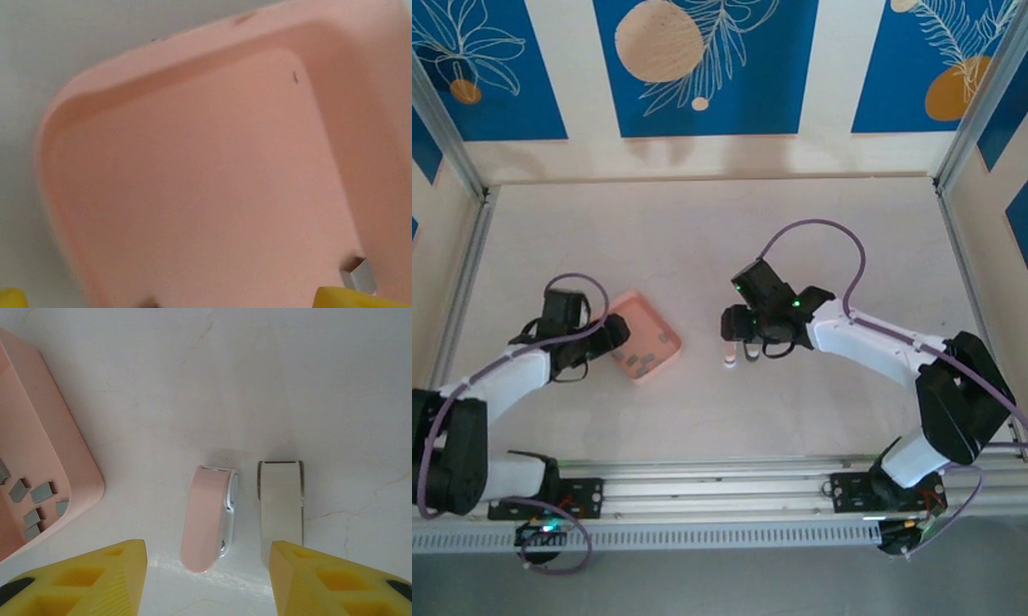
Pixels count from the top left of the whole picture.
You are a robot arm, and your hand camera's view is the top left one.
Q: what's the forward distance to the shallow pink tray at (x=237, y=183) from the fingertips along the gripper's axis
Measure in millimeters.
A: 55 millimetres forward.
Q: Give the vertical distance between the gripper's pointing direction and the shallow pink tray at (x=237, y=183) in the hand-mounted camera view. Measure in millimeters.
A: 8 millimetres up relative to the gripper axis.
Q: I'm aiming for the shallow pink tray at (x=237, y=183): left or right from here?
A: Confirmed: right.
